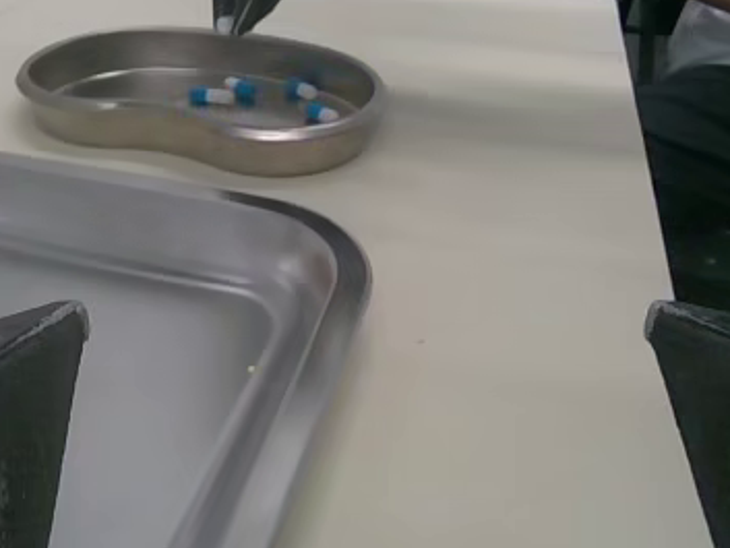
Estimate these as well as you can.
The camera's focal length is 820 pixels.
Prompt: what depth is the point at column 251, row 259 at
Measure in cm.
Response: 27.7 cm.

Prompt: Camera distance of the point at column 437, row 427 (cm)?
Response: 22.9 cm.

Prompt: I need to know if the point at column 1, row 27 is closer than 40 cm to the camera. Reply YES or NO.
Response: NO.

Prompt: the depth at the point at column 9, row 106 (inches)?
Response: 15.1 in.

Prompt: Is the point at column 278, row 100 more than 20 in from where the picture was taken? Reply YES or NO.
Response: NO.

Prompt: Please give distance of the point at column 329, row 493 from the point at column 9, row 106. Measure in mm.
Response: 278 mm.

